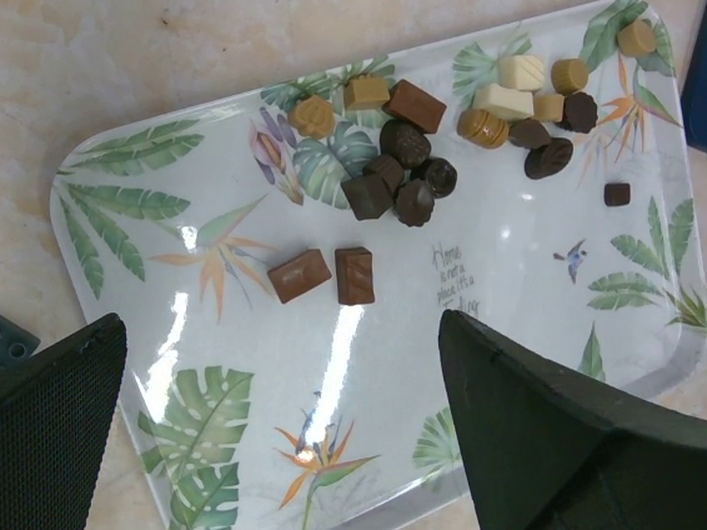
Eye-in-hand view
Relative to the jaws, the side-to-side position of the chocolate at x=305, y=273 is 14 millimeters right.
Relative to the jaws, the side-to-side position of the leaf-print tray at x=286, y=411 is 3 millimeters right.
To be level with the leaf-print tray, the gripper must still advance 68 millimeters.
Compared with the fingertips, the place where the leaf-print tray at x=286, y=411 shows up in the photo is lower.
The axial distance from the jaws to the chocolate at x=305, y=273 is 122 millimeters.
